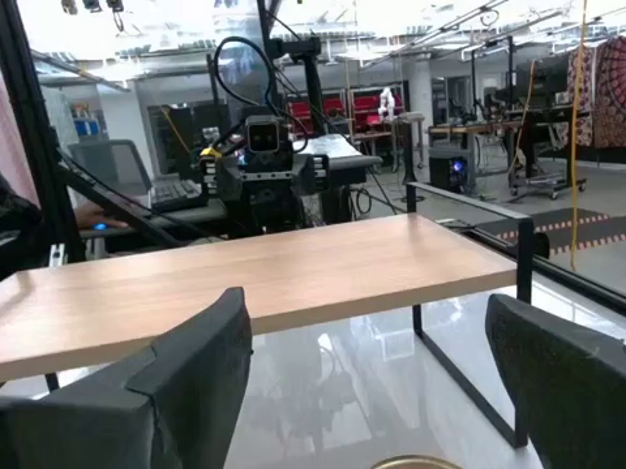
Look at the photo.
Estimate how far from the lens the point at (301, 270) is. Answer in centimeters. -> 32.2 centimeters
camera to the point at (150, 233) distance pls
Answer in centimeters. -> 73.4 centimeters
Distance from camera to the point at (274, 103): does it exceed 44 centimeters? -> yes
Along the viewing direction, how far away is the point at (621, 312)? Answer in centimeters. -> 46.9 centimeters
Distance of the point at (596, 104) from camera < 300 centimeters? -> no
